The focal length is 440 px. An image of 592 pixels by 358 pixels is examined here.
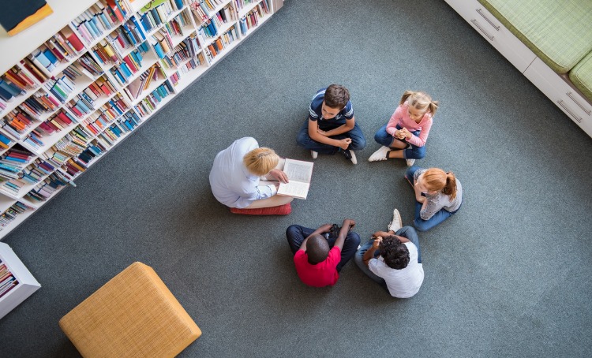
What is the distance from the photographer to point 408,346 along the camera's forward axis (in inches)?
133

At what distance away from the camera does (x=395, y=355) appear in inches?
132

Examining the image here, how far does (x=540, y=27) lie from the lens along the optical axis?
362cm

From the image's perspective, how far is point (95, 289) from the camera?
11.4 feet

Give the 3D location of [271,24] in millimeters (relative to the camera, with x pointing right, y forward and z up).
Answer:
(-229, 4207, 1466)

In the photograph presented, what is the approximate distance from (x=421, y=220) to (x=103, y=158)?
2714 millimetres

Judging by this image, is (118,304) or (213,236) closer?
(118,304)

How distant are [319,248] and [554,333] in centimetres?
203

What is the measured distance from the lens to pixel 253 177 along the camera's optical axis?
124 inches

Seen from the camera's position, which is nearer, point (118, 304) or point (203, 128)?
point (118, 304)

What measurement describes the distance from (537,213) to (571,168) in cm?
53

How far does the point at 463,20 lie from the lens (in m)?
4.21

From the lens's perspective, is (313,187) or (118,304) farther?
(313,187)

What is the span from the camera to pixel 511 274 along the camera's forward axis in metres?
3.55

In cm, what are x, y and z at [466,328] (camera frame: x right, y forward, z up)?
(133, 344, -116)

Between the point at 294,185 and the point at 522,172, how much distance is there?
6.46 feet

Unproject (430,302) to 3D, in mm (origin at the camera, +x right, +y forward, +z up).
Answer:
(1060, 3486, -973)

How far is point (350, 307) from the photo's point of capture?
11.4 ft

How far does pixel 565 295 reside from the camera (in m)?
3.50

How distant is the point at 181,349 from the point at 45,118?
182 centimetres

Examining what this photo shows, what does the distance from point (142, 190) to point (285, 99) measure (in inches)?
57.7
